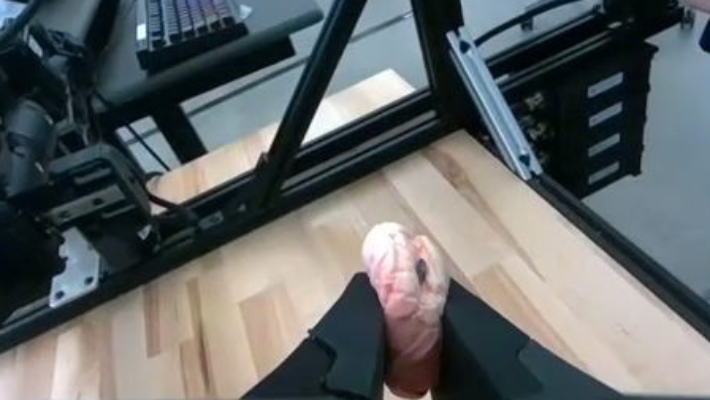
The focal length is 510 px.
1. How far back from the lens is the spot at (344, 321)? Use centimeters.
About 8.0cm.
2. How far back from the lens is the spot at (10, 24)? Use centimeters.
About 32.4cm.
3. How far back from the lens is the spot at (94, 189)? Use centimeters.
About 29.9cm.
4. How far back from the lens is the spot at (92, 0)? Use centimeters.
About 84.5cm.
